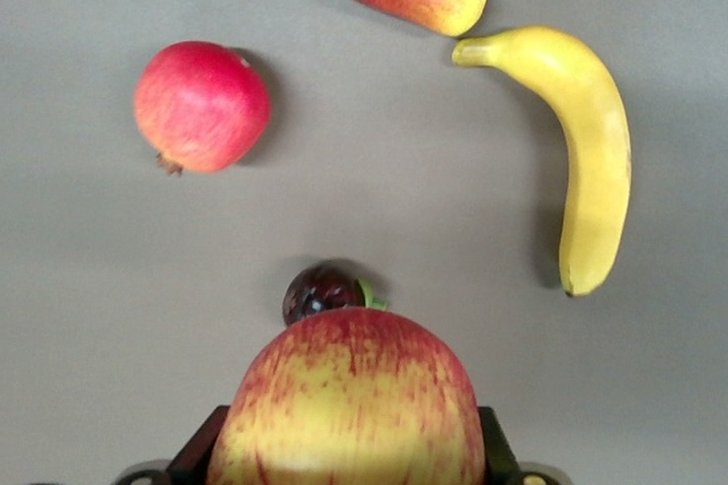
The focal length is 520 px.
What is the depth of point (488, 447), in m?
0.13
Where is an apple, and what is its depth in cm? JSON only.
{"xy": [350, 448], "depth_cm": 10.3}
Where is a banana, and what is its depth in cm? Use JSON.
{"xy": [547, 60], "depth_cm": 30.4}
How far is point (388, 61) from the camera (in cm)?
34.2
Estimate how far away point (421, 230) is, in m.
0.38
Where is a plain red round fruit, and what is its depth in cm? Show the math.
Pixel: (202, 104)
Edges: (145, 136), (257, 71)
Size in pixels = sqrt((257 - 145)^2 + (136 - 71)^2) = 129 px
Real size ≈ 7.7 cm
Depth = focal length * real size / size in pixels = 520 * 7.7 / 129 = 31.0 cm
